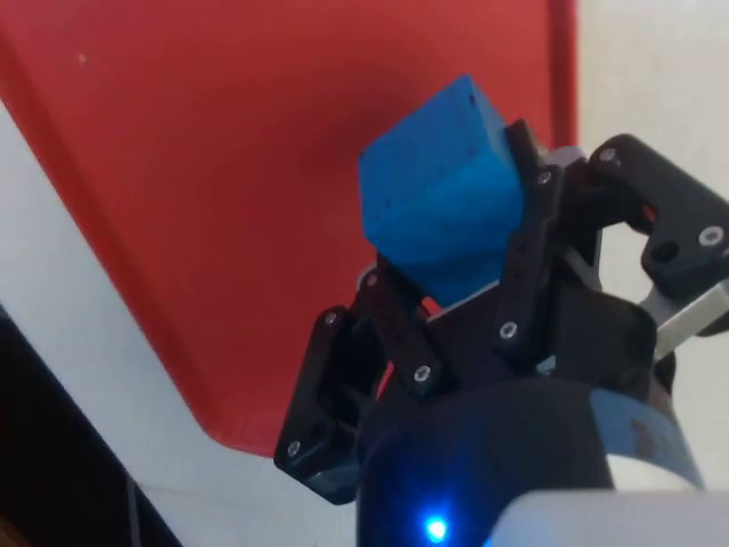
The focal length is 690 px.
Distance between pixel column 186, row 78 and pixel column 291, row 241 please
1. 2.0 inches
2. 4.1 inches
3. 1.0 inches
2.

Camera-to-red tray seen at column 229, row 171 range?
1. 14.2 inches
2. 7.5 inches
1.

Does pixel column 704, row 160 appear closer to the camera than pixel column 188, row 467 in this picture?
1. Yes
2. No
1.

Could you estimate how far pixel column 59, row 100 is from the camera?
1. 13.2 inches
2. 2.9 inches
3. 28.2 inches
4. 6.2 inches
1.

Find the depth of pixel column 291, row 241.
1. 21.9 inches
2. 15.4 inches
3. 31.1 inches
4. 44.2 inches
2.

how far apart the red tray seen at column 229, row 171 and pixel column 59, row 100
1. 3.4 inches
2. 7.3 inches
1.

Report the point-to-point distance between pixel column 188, row 467 and pixel column 704, row 160.
1. 26.5 inches
2. 16.9 inches
3. 10.7 inches
2.

